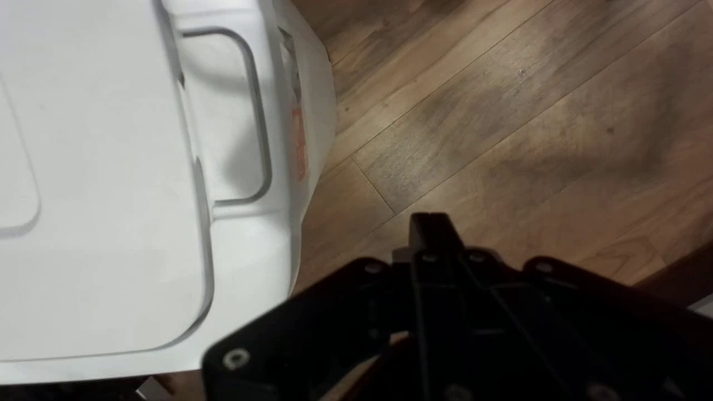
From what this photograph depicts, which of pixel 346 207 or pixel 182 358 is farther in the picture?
pixel 346 207

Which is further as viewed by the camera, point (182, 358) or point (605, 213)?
point (605, 213)

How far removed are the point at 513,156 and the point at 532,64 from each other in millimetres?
167

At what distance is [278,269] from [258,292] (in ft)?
0.06

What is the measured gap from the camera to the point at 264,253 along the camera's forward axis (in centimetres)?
22.5

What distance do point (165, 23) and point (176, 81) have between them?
27mm

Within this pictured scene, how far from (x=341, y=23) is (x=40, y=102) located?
0.61 m

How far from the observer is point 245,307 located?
0.23 m

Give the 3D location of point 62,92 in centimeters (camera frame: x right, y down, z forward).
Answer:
(-14.4, -5.3, 20.0)

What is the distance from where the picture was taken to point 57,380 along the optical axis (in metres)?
0.23

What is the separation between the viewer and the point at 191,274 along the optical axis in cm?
22.3

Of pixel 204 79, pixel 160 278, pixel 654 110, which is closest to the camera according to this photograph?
pixel 204 79

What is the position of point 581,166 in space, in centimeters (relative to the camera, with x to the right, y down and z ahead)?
(42.1, -6.8, 77.1)

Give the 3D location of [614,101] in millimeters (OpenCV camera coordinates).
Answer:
(461, -182, 738)

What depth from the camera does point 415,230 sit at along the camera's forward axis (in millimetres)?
153

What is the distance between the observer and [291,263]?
0.786 ft

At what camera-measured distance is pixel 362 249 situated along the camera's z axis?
0.84 metres

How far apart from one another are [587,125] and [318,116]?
54.4 cm

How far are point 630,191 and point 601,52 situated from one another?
26.6 cm

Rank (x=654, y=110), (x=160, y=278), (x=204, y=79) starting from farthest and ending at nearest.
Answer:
(x=654, y=110)
(x=160, y=278)
(x=204, y=79)

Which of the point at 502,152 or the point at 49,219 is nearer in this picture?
the point at 49,219

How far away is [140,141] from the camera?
20.4 centimetres

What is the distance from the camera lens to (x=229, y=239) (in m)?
0.22
